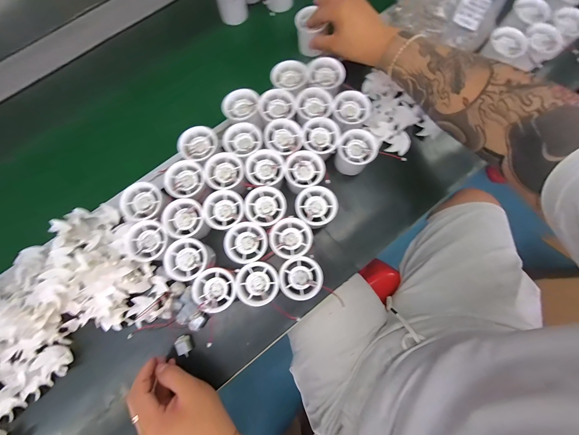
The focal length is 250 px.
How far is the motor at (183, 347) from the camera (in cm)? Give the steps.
Opposite edges: (186, 334), (186, 357)
Physical size ≈ 3.3 cm
Apparent size = 357 − 334 = 23 px
Distance = focal length × physical size ÷ apparent size = 250 × 3.3 ÷ 23 = 35.9 cm
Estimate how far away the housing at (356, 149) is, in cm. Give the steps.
Opposite edges: (355, 128), (355, 175)
Physical size ≈ 7.4 cm
Apparent size = 175 − 128 = 47 px
Distance = focal length × physical size ÷ apparent size = 250 × 7.4 ÷ 47 = 39.4 cm
